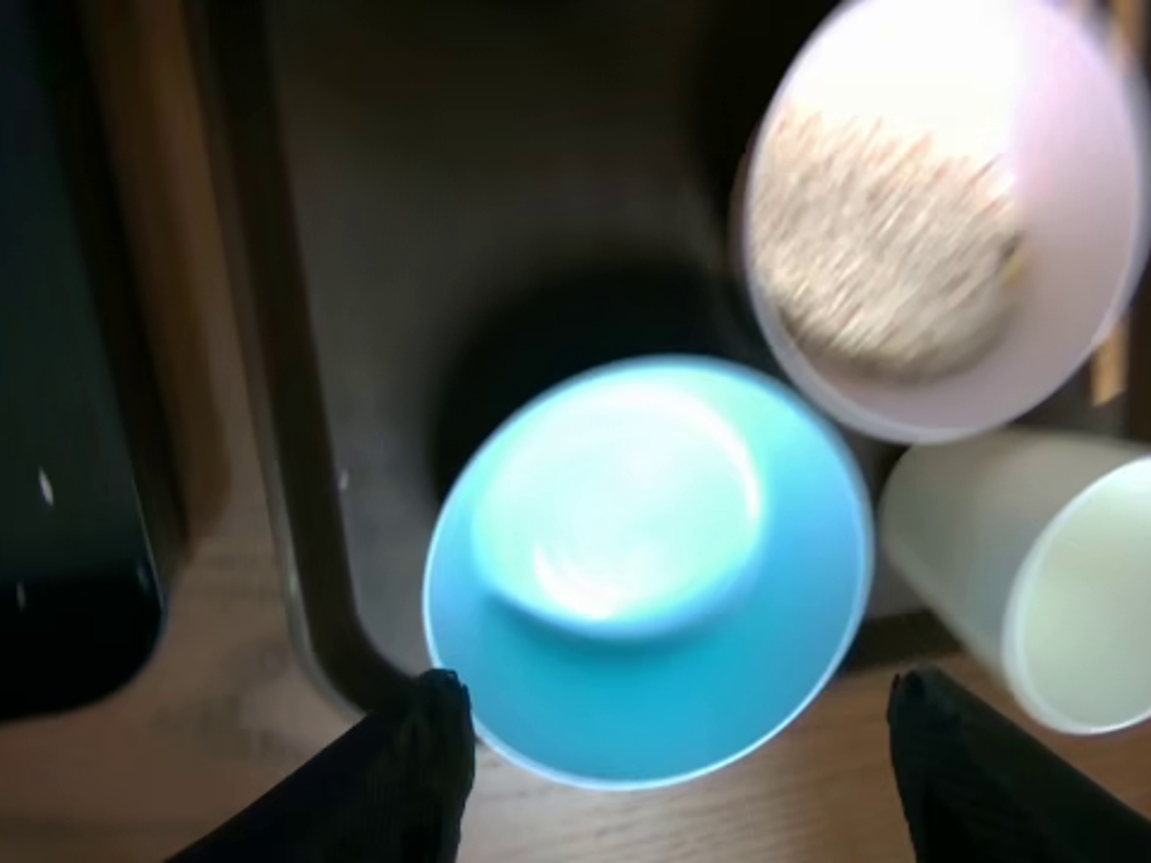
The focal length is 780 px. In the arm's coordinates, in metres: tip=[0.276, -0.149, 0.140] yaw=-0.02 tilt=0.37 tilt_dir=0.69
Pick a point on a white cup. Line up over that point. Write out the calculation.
White cup: at (996, 526)
Spot straight below the gripper: (535, 449)
Offset right in the image ~ 0.115 m
Offset up in the image ~ -0.015 m
Image right, in the arm's axes = (cos(yaw), sin(yaw)) = (cos(-0.02), sin(-0.02)) = (1.000, -0.020)
Image up, in the arm's axes = (-sin(yaw), cos(yaw)) = (0.020, 1.000)
Move = offset right * image right + offset up * image up = 0.115 * (1.000, -0.020) + (-0.015) * (0.020, 1.000) = (0.115, -0.017) m
Goal = tip + move = (0.276, -0.149) + (0.115, -0.017) = (0.391, -0.166) m
Length of the move = sqrt(0.115**2 + (-0.017)**2) = 0.116 m
Lined up already (within 0.02 m)? 0.116 >= 0.02, so no
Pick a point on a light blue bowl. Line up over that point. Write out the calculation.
Light blue bowl: at (634, 686)
Spot straight below the gripper: (535, 449)
Offset right in the image ~ 0.028 m
Offset up in the image ~ -0.077 m
Image right, in the arm's axes = (cos(yaw), sin(yaw)) = (cos(-0.02), sin(-0.02)) = (1.000, -0.020)
Image up, in the arm's axes = (-sin(yaw), cos(yaw)) = (0.020, 1.000)
Move = offset right * image right + offset up * image up = 0.028 * (1.000, -0.020) + (-0.077) * (0.020, 1.000) = (0.026, -0.078) m
Goal = tip + move = (0.276, -0.149) + (0.026, -0.078) = (0.302, -0.227) m
Length of the move = sqrt(0.026**2 + (-0.078)**2) = 0.082 m
Lined up already (within 0.02 m)? 0.082 >= 0.02, so no
